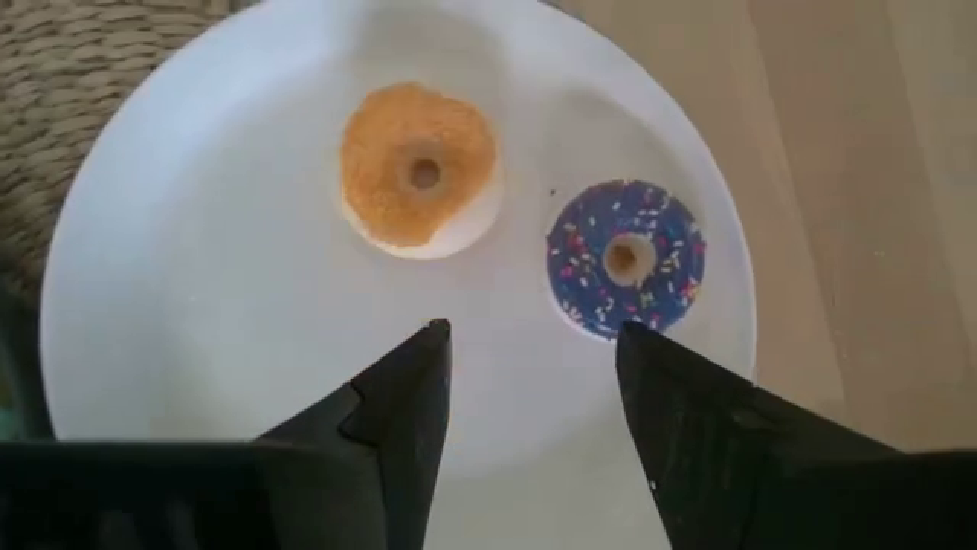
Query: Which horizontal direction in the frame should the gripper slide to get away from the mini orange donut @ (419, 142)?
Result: right
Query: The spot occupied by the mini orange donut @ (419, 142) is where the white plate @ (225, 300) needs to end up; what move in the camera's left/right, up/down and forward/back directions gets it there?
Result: right by 6.0 cm, up by 4.2 cm and back by 1.9 cm
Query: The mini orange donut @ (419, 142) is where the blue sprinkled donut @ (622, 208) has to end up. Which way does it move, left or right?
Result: left
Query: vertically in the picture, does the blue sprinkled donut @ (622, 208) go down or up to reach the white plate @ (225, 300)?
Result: down
